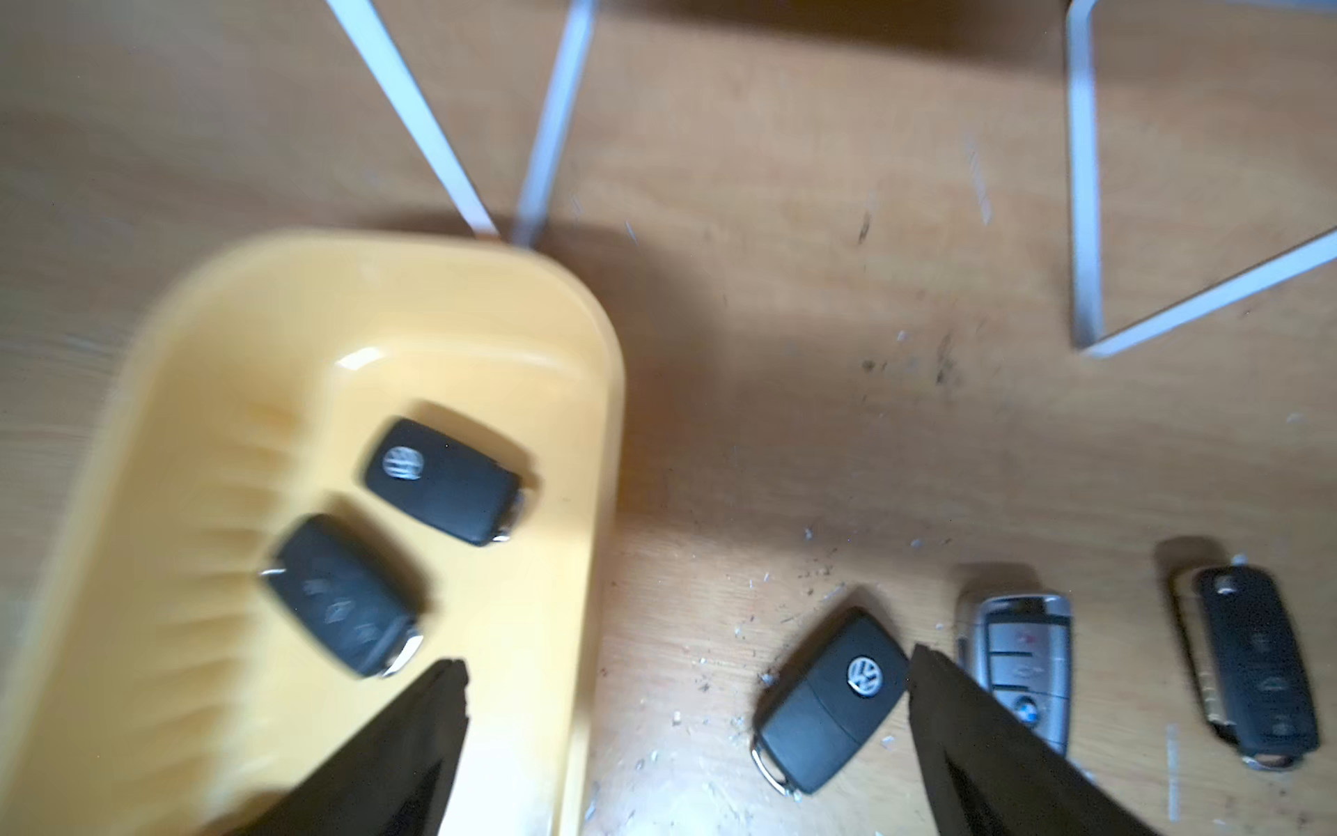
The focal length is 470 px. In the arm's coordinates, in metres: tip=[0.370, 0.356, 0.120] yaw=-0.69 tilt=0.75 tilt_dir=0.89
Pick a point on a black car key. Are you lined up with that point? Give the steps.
Black car key: at (824, 712)
Spot straight below the gripper: (681, 620)
Offset right in the picture ≈ 0.053 m
Offset up in the picture ≈ -0.029 m
Picture right, in the arm's axes = (cos(yaw), sin(yaw)) = (cos(-0.69), sin(-0.69)) = (0.771, -0.637)
Picture up, in the arm's axes = (-sin(yaw), cos(yaw)) = (0.637, 0.771)
Move = offset right × picture right + offset up × picture up = 0.053 × (0.771, -0.637) + (-0.029) × (0.637, 0.771) = (0.022, -0.056) m
Target = tip + move = (0.370, 0.356) + (0.022, -0.056) = (0.392, 0.300) m
Distance to move = √(0.022² + (-0.056)²) = 0.060 m
Lined up (within 0.02 m)? 0.060 ≥ 0.02, so no
